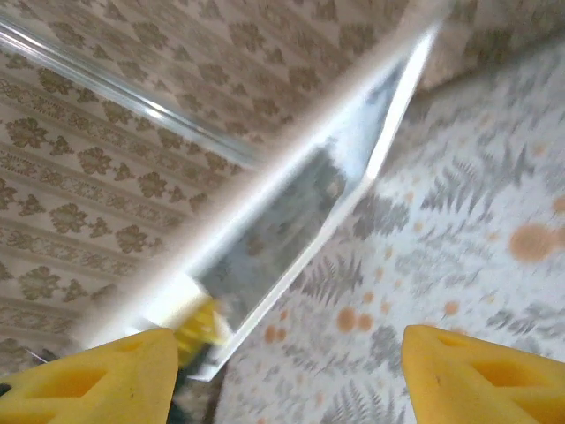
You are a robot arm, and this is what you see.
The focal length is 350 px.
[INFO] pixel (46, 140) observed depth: 734 mm
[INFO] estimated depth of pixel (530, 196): 410 mm
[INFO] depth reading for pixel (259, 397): 678 mm
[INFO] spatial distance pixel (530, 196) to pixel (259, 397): 583 mm
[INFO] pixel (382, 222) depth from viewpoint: 587 mm
